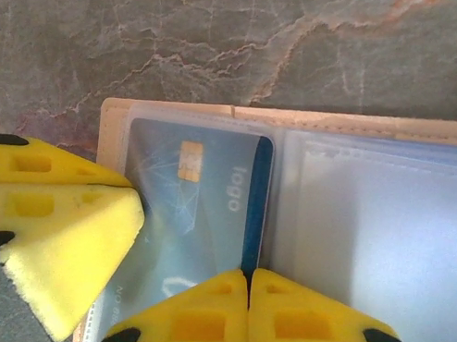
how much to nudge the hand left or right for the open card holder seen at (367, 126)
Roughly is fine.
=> To be in line with the open card holder seen at (367, 126), the fingertips should slide 26 millimetres right.
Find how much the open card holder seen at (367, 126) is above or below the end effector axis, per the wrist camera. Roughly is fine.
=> Seen from the wrist camera, the open card holder seen at (367, 126) sits off the gripper axis vertically, at 43 millimetres up.
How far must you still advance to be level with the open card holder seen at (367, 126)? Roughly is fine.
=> Projected onto the approach axis, the distance from the fingertips to the open card holder seen at (367, 126) comes to 6 millimetres.
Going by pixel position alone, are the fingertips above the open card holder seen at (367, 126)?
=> No.
